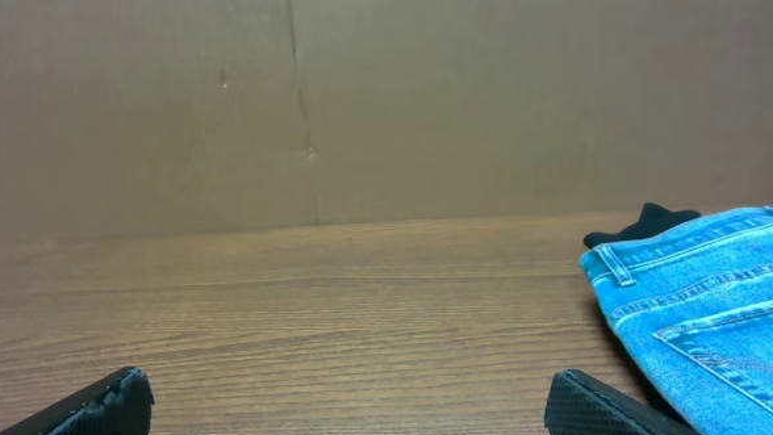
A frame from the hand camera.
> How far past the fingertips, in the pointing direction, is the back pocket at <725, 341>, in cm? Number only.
17.1
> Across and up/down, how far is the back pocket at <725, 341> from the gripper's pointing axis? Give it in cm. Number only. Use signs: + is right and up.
(26.5, -12.1)
